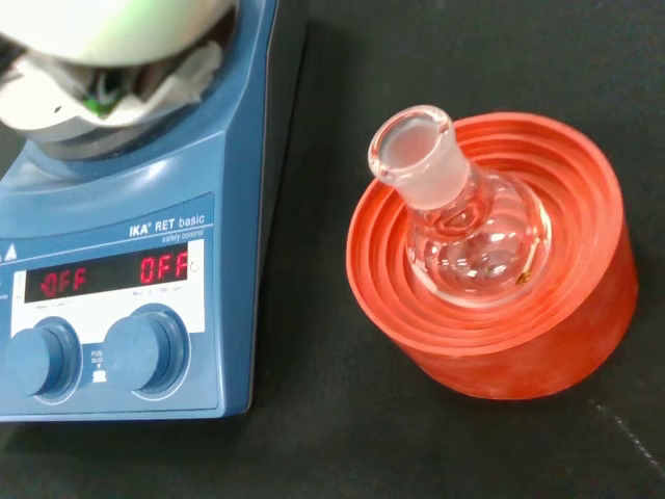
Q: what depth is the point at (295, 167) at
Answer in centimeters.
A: Approximately 33.7 cm.
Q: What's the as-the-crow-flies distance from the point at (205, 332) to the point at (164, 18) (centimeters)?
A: Approximately 13.7 cm.
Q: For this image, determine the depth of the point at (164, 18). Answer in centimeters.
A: Approximately 27.8 cm.
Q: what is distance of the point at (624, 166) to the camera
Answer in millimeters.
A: Approximately 252 mm.
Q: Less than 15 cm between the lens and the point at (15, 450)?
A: No.
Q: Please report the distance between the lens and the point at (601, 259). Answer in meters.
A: Approximately 0.189 m.
